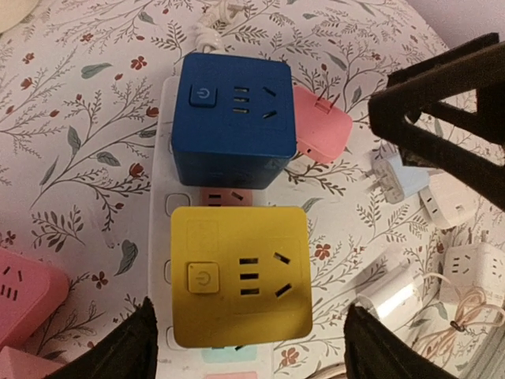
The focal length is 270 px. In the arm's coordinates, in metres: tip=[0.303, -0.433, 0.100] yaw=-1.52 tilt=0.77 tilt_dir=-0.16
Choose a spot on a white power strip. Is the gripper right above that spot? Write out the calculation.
White power strip: at (251, 362)
Spot straight below the gripper: (248, 319)
Gap right in the picture: about 0.013 m
Gap up in the picture: about -0.041 m
Picture right, in the arm's axes = (cos(yaw), sin(yaw)) = (cos(-1.52), sin(-1.52)) = (0.051, -0.999)
Picture up, in the arm's axes = (-sin(yaw), cos(yaw)) = (0.999, 0.051)
Move = gap right * picture right + gap up * picture up = 0.013 * (0.051, -0.999) + (-0.041) * (0.999, 0.051) = (-0.040, -0.015) m
Goal = tip + move = (0.303, -0.433) + (-0.040, -0.015) = (0.263, -0.448) m
Distance to move = sqrt((-0.040)^2 + (-0.015)^2) = 0.043 m
Lined up (within 0.02 m)? 0.043 >= 0.02, so no
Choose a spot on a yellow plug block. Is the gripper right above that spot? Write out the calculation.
Yellow plug block: at (241, 264)
Spot straight below the gripper: (248, 319)
Gap right in the picture: about -0.003 m
Gap up in the picture: about 0.023 m
Picture right, in the arm's axes = (cos(yaw), sin(yaw)) = (cos(-1.52), sin(-1.52)) = (0.051, -0.999)
Picture up, in the arm's axes = (-sin(yaw), cos(yaw)) = (0.999, 0.051)
Move = gap right * picture right + gap up * picture up = -0.003 * (0.051, -0.999) + 0.023 * (0.999, 0.051) = (0.023, 0.004) m
Goal = tip + move = (0.303, -0.433) + (0.023, 0.004) = (0.326, -0.429) m
Distance to move = sqrt(0.023^2 + 0.004^2) = 0.023 m
Lined up (within 0.02 m)? 0.023 >= 0.02, so no
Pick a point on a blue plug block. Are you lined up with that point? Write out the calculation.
Blue plug block: at (233, 137)
Spot straight below the gripper: (248, 319)
Gap right in the picture: about -0.006 m
Gap up in the picture: about 0.078 m
Picture right, in the arm's axes = (cos(yaw), sin(yaw)) = (cos(-1.52), sin(-1.52)) = (0.051, -0.999)
Picture up, in the arm's axes = (-sin(yaw), cos(yaw)) = (0.999, 0.051)
Move = gap right * picture right + gap up * picture up = -0.006 * (0.051, -0.999) + 0.078 * (0.999, 0.051) = (0.078, 0.010) m
Goal = tip + move = (0.303, -0.433) + (0.078, 0.010) = (0.381, -0.423) m
Distance to move = sqrt(0.078^2 + 0.010^2) = 0.079 m
Lined up (within 0.02 m)? 0.079 >= 0.02, so no
